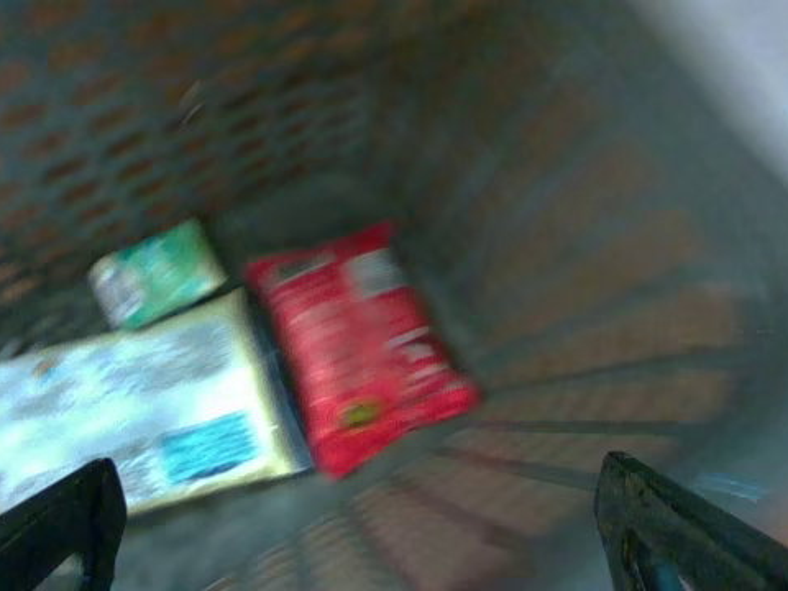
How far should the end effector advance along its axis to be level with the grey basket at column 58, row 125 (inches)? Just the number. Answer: 8.1
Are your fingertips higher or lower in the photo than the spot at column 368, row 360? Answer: lower
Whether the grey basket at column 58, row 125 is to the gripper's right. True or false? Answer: false
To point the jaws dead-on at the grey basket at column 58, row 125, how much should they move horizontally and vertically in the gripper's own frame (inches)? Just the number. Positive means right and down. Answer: -6.0, -1.3
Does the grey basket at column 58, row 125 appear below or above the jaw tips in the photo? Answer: above
